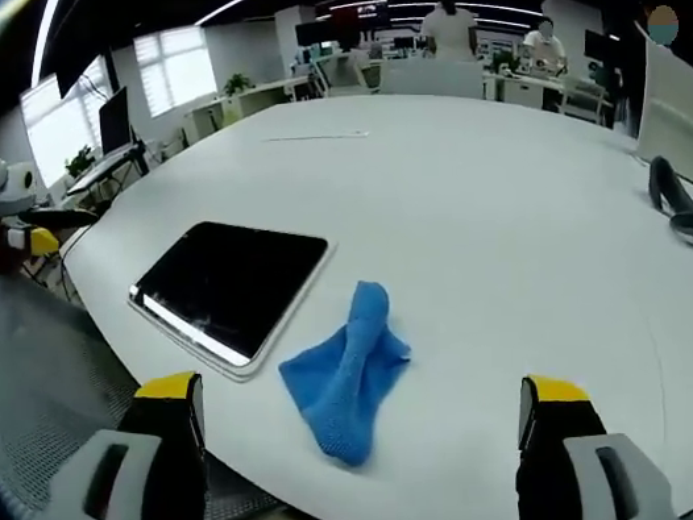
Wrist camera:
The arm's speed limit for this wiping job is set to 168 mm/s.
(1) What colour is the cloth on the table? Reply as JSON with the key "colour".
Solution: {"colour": "blue"}
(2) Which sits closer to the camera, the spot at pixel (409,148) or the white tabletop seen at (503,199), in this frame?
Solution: the white tabletop seen at (503,199)
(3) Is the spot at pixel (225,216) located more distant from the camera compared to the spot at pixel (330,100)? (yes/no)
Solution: no
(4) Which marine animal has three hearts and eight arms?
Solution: An octopus
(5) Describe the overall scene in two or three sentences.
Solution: A large pale table fills most of the view, with a flat dark-screened object and a piece of fabric near its front edge. Robot gripper parts with yellow tips reach in from the bottom. Behind the table is an office with desks, plants, bright windows and people in the background.
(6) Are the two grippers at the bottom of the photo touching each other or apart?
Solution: They are apart, with a wide gap between them.
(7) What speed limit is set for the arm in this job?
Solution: 168 mm/s
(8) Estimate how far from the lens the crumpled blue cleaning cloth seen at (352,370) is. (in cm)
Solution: ~15.1 centimetres
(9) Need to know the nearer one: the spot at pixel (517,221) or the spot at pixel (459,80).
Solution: the spot at pixel (517,221)
